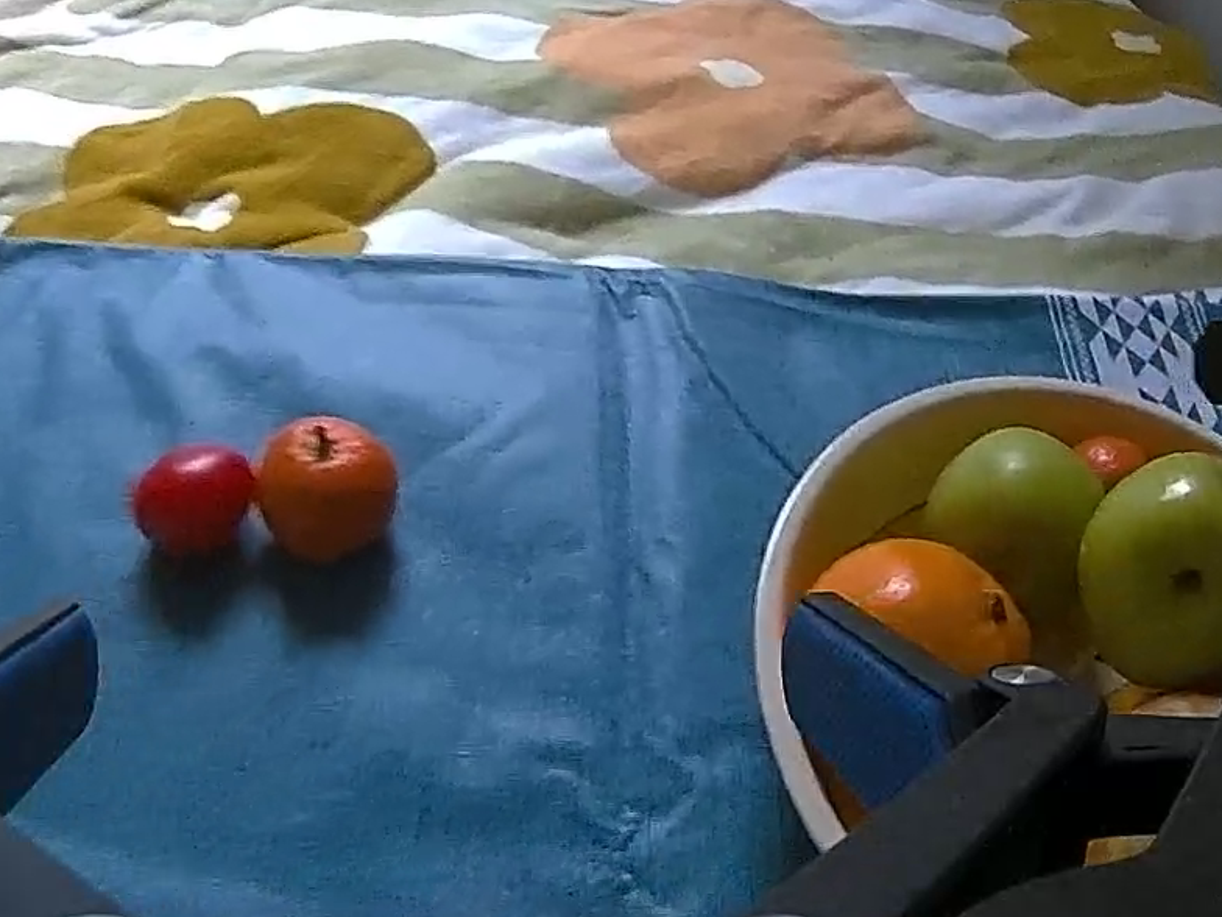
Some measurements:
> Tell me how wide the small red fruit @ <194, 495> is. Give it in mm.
Maybe 33 mm.
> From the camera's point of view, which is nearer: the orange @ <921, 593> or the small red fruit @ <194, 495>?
The orange.
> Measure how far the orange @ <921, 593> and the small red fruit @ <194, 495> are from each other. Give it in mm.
About 185 mm, straight-line.
